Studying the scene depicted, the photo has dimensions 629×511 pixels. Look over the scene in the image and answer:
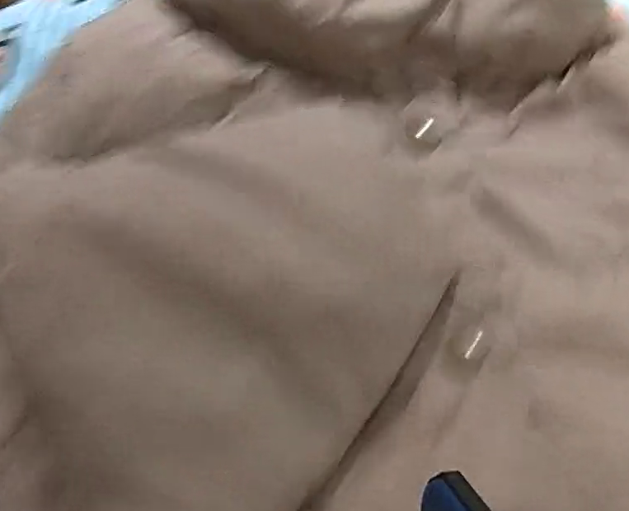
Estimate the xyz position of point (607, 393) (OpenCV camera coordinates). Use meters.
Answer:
(0.086, 0.035, 0.124)

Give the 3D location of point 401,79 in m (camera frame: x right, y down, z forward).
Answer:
(0.039, -0.074, 0.203)

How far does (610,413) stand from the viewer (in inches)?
4.79

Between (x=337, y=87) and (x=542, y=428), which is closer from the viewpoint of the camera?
(x=542, y=428)

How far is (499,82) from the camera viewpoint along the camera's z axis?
0.206 meters

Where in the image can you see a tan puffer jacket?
(219, 282)

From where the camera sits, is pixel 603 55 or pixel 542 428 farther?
pixel 603 55

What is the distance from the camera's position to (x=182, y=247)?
0.417ft

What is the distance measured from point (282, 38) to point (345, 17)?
0.028 m

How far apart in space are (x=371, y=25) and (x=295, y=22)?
3.0 cm

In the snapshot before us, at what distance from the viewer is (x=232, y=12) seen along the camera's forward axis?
0.196 meters

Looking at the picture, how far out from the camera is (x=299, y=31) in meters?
0.194

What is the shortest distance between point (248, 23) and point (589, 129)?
150 millimetres

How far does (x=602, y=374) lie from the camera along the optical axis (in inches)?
4.99

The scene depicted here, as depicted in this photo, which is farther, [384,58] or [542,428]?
[384,58]

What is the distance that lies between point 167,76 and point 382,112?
0.278 ft

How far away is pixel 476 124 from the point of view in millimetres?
199

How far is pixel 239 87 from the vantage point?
7.63 inches
